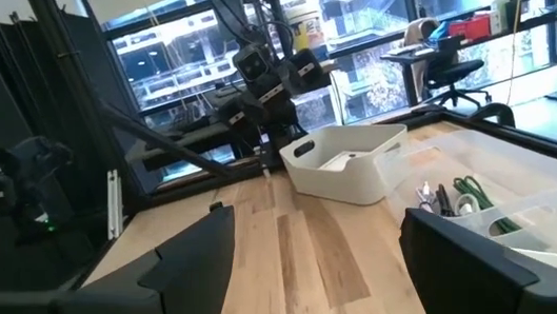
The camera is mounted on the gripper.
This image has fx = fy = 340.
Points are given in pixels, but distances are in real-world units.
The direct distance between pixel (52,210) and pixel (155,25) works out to 118.1 inches.
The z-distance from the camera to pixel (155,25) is 133.7 inches.
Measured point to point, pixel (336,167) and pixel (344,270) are 9.9 inches apart.
